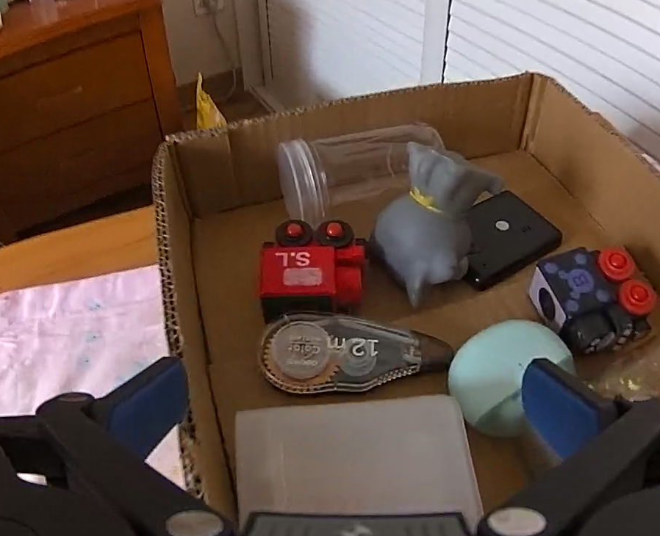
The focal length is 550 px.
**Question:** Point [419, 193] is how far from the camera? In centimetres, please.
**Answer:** About 26.0 centimetres from the camera.

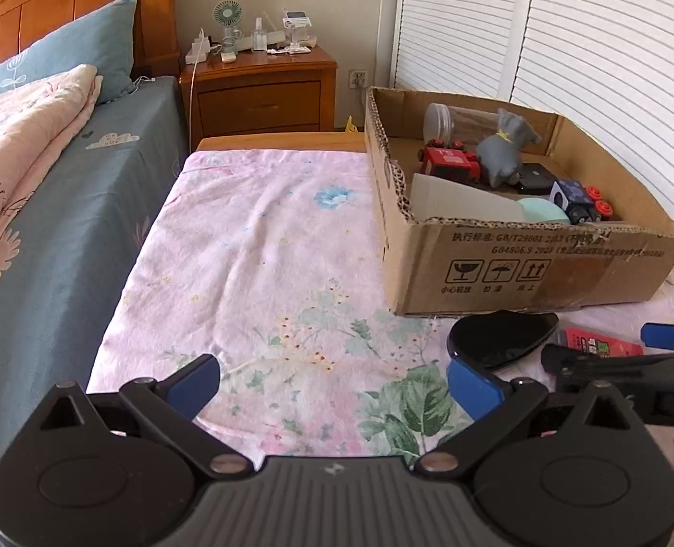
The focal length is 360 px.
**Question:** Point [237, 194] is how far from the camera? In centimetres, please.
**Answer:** About 31.5 centimetres from the camera.

